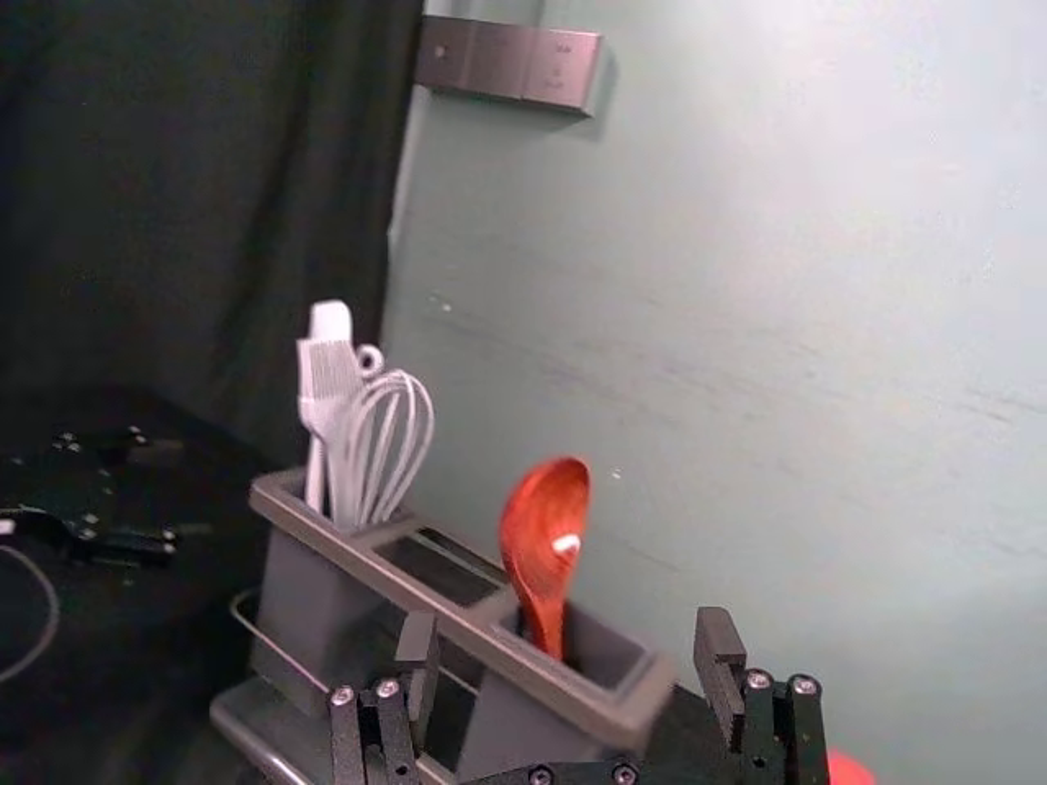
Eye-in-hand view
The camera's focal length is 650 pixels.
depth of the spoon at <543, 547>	11.8 in.
